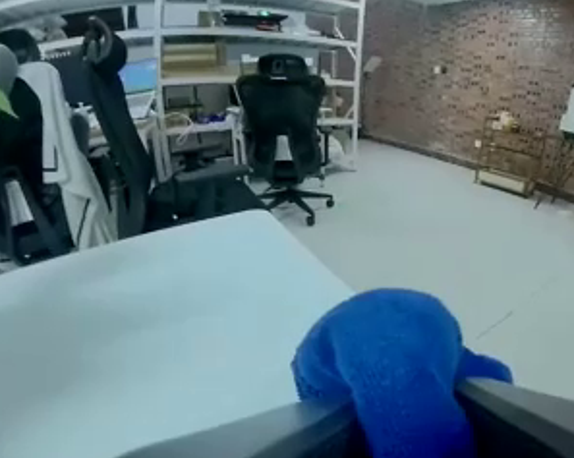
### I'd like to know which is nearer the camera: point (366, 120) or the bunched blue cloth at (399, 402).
the bunched blue cloth at (399, 402)

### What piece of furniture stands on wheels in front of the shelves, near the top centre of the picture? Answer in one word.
Chair

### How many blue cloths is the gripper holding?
Just one

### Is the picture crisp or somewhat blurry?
Somewhat blurry

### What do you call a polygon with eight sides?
An octagon

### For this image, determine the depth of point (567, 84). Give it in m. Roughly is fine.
1.9 meters

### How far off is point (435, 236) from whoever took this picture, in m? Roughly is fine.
1.8 meters

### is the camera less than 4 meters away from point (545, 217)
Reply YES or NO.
YES

